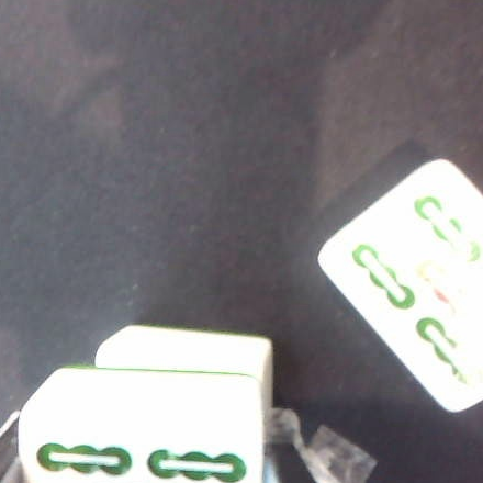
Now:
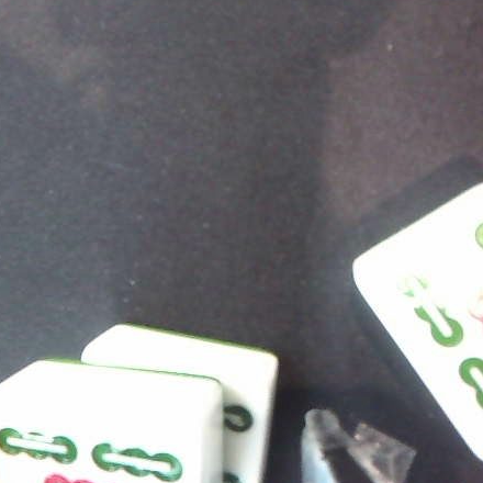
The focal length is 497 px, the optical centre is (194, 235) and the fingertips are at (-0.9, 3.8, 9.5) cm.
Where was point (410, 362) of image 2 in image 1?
[374, 326]
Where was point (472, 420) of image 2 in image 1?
[433, 373]
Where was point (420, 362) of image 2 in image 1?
[382, 326]
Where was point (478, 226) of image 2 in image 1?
[416, 199]
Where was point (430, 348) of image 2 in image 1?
[389, 312]
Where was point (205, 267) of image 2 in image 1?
[196, 266]
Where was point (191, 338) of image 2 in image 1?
[195, 332]
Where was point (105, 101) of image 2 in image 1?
[96, 129]
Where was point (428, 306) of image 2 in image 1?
[382, 275]
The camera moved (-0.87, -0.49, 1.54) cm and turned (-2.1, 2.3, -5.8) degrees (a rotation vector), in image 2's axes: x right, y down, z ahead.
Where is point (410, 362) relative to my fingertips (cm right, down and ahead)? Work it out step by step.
Same point in image 1: (374, 326)
Lens distortion: small
With the camera's turn undone = (374, 326) rotated by (2.1, -2.3, 5.8) degrees = (342, 323)
Disparity in x = 342 - 410 = -68 px
Pixels from centre = 342 - 194 = 148 px
Depth = (focal length * move right - pixels from centre * move ahead) / disparity = (497 * (-0.87) - 148 * 1.54) / (-68) = (-432.39 - 227.92) / (-68) = -660.31 / (-68) = 9.7 cm
Right of the camera = (x - centre x) * depth / focal length = (410 - 194) * 9.7 / 497 = 4.2 cm
Down from the camera = (y - centre y) * depth / focal length = (362 - 235) * 9.7 / 497 = 2.5 cm
Offset = (right, down, depth) - fingertips = (4.2, 2.5, 9.7) - (-0.9, 3.8, 9.5) = (5.1, -1.3, 0.2) cm
Would the fingertips close on that exact spot? no
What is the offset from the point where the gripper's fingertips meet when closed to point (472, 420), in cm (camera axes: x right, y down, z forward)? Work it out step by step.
Same point in image 1: (433, 373)
Lens distortion: small
With the camera's turn undone = (433, 373) rotated by (2.1, -2.3, 5.8) degrees = (393, 373)
Disparity in x = 393 - 472 = -79 px
Pixels from centre = 393 - 194 = 199 px
Depth = (focal length * move right - pixels from centre * move ahead) / disparity = (497 * (-0.87) - 199 * 1.54) / (-79) = (-432.39 - 306.46) / (-79) = -738.85 / (-79) = 9.4 cm
Right of the camera = (x - centre x) * depth / focal length = (472 - 194) * 9.4 / 497 = 5.3 cm
Down from the camera = (y - centre y) * depth / focal length = (420 - 235) * 9.4 / 497 = 3.5 cm
Offset = (right, down, depth) - fingertips = (5.3, 3.5, 9.4) - (-0.9, 3.8, 9.5) = (6.2, -0.3, -0.1) cm
Would the fingertips close on that exact spot? no
